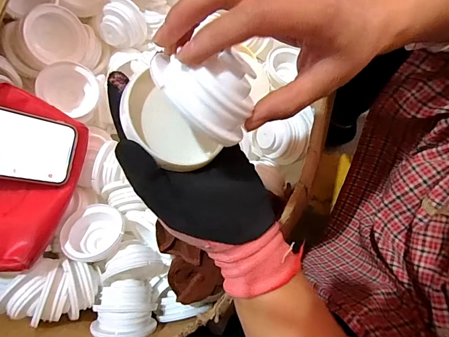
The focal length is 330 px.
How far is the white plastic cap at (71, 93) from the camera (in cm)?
43.1
